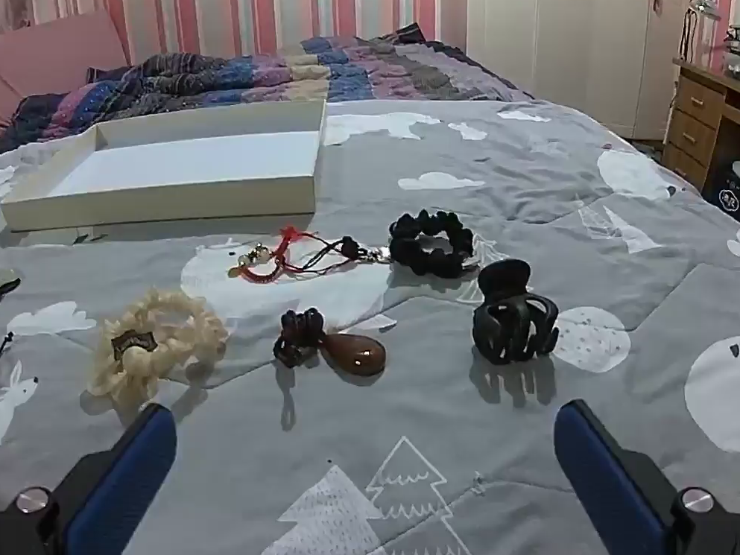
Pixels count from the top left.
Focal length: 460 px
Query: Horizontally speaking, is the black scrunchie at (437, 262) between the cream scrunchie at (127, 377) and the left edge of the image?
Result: No.
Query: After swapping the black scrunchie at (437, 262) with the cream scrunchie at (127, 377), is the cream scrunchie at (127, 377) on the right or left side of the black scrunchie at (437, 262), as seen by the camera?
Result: Right.
